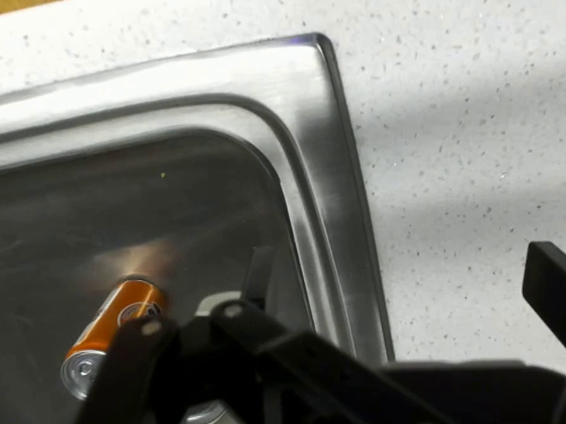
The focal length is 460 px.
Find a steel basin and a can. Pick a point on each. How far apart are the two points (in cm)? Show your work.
Steel basin: at (188, 221), depth ≈ 42.7 cm
Can: at (116, 313), depth ≈ 39.9 cm
Gap across the image ≈ 9.6 cm
Depth gap = 42.7 - 39.9 = 2.8 cm
Distance = √(gap across the image² + depth gap²) = √(9.6² + 2.8²) = 10.0 cm
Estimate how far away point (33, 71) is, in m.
0.260
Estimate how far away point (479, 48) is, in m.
0.255
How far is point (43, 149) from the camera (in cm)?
27.6
